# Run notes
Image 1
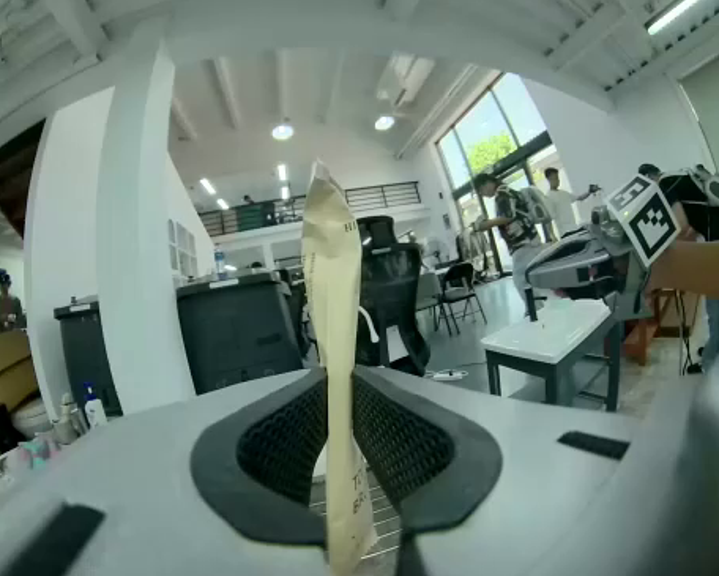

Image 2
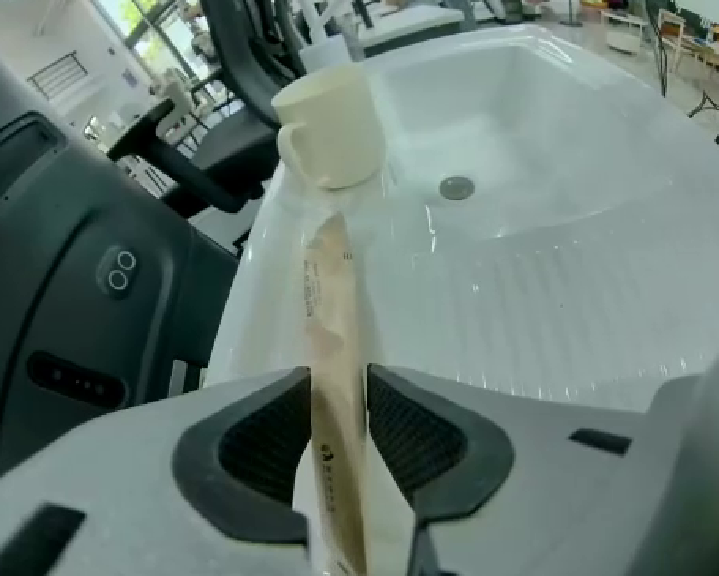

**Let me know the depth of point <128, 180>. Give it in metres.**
0.20 m

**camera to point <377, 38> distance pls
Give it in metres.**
0.56 m

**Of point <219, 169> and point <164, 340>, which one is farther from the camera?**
Point <219, 169>

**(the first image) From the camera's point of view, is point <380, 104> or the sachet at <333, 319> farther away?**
Point <380, 104>

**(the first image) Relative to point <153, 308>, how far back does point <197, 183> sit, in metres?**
3.61 m

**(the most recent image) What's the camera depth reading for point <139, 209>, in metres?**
0.21 m

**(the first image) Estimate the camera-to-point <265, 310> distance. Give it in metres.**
0.96 m

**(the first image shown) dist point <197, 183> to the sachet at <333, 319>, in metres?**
6.01 m

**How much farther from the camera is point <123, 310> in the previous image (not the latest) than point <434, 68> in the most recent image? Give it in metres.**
0.28 m

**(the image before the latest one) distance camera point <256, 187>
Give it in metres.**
4.76 m

